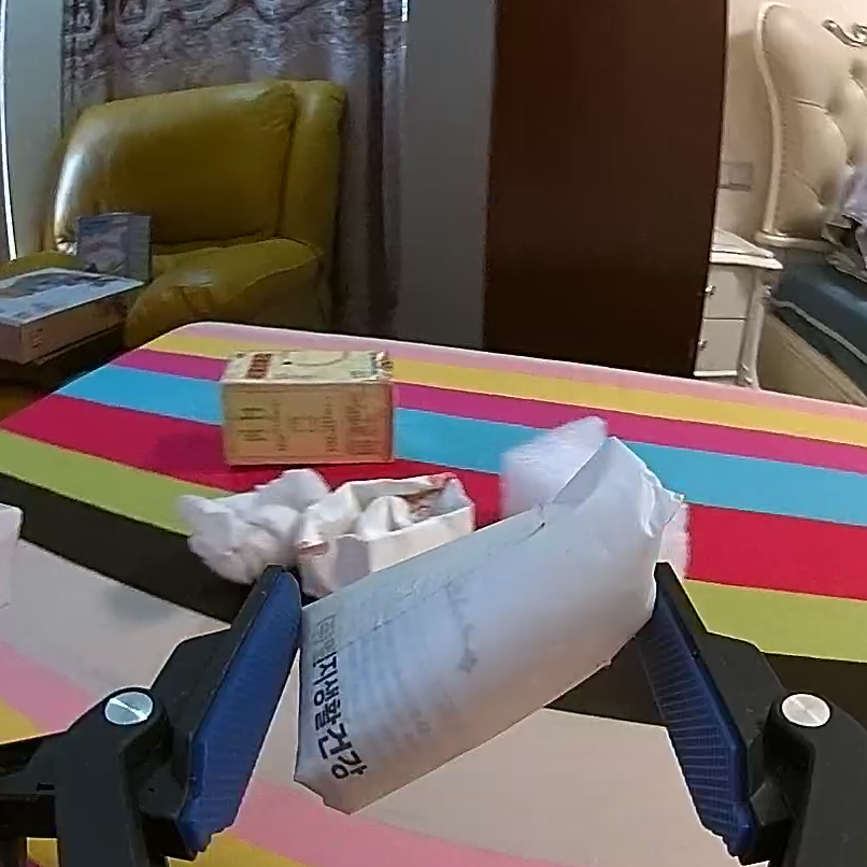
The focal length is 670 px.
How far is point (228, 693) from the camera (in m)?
0.08
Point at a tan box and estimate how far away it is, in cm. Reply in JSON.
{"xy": [292, 407], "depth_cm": 35.3}
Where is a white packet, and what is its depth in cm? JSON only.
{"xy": [423, 658], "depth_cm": 9.1}
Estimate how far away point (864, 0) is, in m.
1.47
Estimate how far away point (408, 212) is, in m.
1.57
